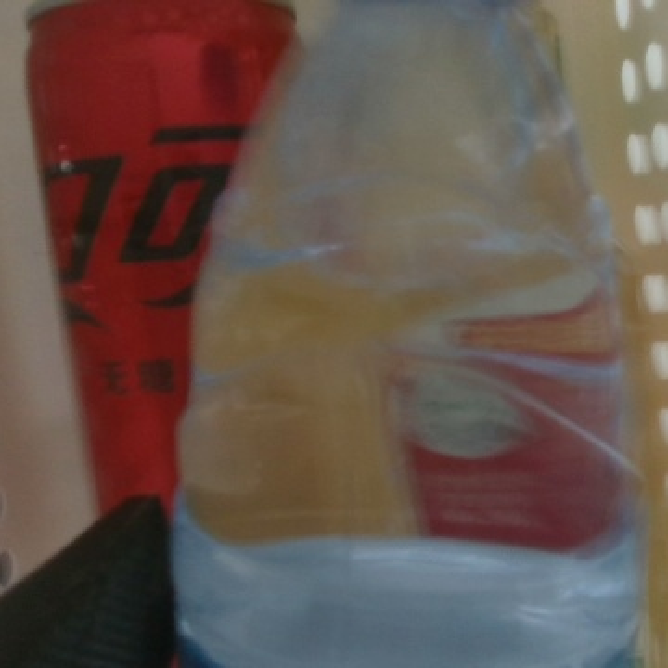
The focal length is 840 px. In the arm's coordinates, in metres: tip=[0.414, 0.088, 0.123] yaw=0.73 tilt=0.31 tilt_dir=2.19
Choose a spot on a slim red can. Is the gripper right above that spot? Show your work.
Slim red can: pixel (158, 205)
Spot straight below the gripper: (436, 549)
Error right in the picture ≈ -0.045 m
Error up in the picture ≈ 0.053 m
Picture right, in the arm's axes = (cos(yaw), sin(yaw)) = (cos(0.73), sin(0.73)) = (0.745, 0.667)
Picture up, in the arm's axes = (-sin(yaw), cos(yaw)) = (-0.667, 0.745)
Move = error right · picture right + error up · picture up = -0.045 · (0.745, 0.667) + 0.053 · (-0.667, 0.745) = (-0.069, 0.009) m
New position = tip + move = (0.414, 0.088) + (-0.069, 0.009) = (0.345, 0.097) m
Length of the move = √((-0.069)² + 0.009²) = 0.070 m
Lined up (within 0.02 m)? 0.070 ≥ 0.02, so no
